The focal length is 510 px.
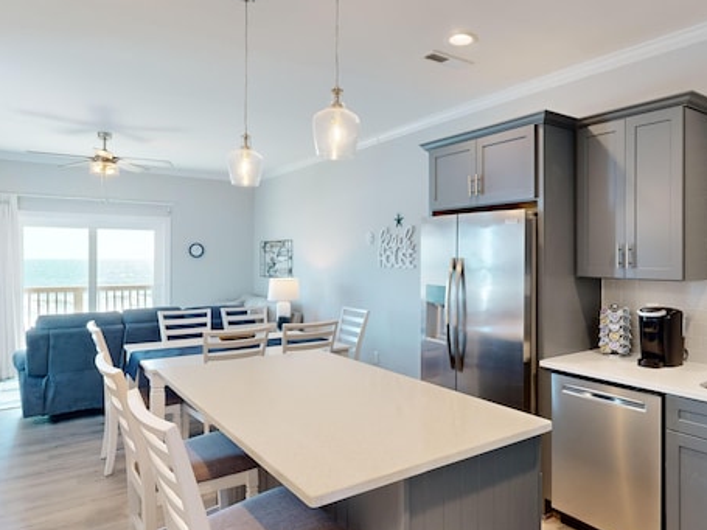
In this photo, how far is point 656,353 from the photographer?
8.60 ft

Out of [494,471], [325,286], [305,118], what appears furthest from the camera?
[325,286]

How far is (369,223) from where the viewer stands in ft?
17.5

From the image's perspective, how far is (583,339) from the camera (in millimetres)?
3027

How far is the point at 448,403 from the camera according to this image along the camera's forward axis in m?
1.88

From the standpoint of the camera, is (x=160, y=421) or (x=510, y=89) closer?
(x=160, y=421)

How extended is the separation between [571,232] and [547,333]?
24.5 inches

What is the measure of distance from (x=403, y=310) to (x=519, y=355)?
208 cm

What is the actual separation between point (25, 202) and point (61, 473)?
428 cm

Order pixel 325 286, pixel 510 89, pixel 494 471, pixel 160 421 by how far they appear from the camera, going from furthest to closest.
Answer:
pixel 325 286 > pixel 510 89 > pixel 494 471 > pixel 160 421

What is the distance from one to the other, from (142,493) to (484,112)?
3323 mm

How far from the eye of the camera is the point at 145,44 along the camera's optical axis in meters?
3.08

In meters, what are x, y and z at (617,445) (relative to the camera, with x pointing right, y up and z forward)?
(1.31, -0.89, 2.45)

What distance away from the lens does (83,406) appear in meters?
4.68

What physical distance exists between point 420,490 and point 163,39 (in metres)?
2.78

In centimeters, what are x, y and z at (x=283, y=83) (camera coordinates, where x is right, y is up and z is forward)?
(-49, 129, 368)

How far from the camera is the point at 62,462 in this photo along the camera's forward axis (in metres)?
3.82

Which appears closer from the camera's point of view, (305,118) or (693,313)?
(693,313)

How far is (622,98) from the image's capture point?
2.97 meters

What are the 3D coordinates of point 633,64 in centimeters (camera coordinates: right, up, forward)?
(162, 116, 284)

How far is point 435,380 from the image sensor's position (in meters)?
3.35

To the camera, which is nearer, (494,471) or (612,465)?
(494,471)

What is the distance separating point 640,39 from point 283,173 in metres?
5.20
